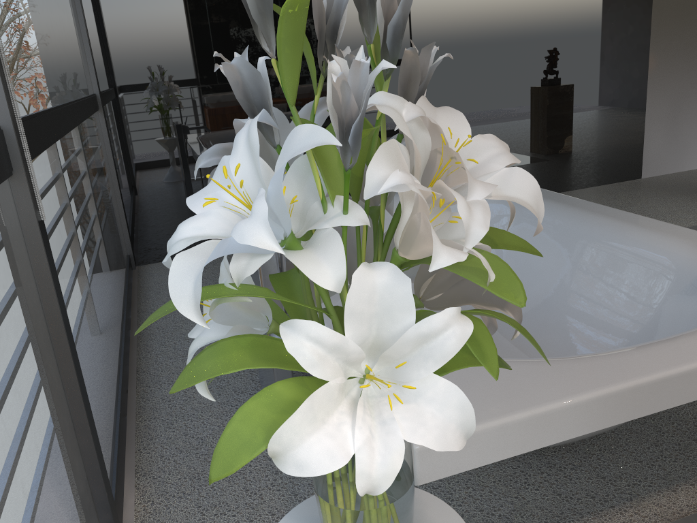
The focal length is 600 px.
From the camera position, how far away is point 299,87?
154 inches

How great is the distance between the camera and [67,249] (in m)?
2.50

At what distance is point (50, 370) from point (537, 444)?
1718mm

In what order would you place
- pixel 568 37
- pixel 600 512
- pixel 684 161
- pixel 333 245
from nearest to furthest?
pixel 333 245, pixel 600 512, pixel 568 37, pixel 684 161

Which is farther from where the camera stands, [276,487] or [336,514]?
[276,487]

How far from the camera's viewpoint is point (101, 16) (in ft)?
11.3

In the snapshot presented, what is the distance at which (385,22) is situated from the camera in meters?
0.59

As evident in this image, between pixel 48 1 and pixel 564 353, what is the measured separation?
3.38 meters

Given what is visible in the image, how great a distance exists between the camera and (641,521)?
1.49 metres

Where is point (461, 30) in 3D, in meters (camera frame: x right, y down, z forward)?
(0.78, -1.54, 4.14)

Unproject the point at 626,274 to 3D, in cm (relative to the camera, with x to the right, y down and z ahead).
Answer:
(94, 6, 204)

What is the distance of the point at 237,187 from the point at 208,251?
0.32 ft

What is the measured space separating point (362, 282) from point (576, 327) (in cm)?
181

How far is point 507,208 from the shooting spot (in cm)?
270

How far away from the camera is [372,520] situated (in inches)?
29.7

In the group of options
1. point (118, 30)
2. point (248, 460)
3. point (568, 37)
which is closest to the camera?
point (248, 460)

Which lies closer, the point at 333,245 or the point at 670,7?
the point at 333,245

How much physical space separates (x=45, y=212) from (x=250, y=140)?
49.2 inches

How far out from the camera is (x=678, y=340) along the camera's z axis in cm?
130

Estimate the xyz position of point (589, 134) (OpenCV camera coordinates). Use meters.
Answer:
(1.87, -0.94, 4.70)

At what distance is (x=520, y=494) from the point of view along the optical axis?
1.61 meters

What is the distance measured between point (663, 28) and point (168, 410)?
4575 millimetres
